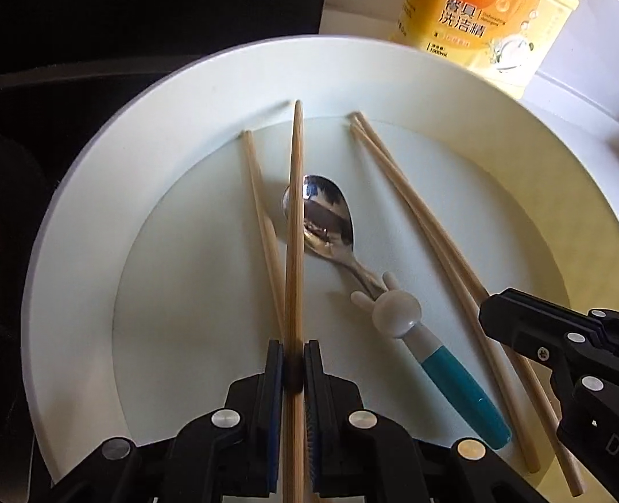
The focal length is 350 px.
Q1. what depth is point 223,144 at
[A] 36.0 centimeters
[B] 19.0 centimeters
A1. B

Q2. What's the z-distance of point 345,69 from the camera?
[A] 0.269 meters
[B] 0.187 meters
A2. B

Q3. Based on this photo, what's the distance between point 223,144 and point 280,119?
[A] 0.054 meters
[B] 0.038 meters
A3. B

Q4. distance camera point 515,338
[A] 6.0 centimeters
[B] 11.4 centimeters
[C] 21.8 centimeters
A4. B

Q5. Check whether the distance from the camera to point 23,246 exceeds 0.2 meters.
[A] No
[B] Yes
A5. A

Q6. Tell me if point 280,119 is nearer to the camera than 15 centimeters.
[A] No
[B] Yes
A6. A

